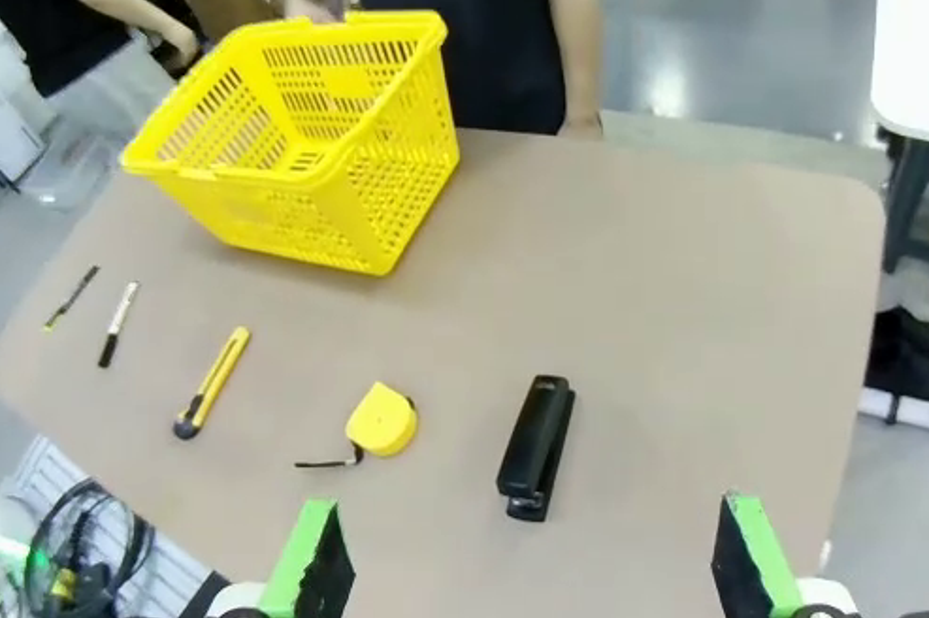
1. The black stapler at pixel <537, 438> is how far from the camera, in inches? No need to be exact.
Looks like 21 inches.
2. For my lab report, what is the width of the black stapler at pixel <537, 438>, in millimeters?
Roughly 43 millimeters.
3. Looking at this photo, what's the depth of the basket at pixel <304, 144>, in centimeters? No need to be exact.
Depth: 91 centimeters.
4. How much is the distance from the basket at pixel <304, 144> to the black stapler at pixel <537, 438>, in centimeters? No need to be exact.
The distance is about 59 centimeters.
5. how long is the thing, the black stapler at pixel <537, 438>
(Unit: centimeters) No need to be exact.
Probably 12 centimeters.
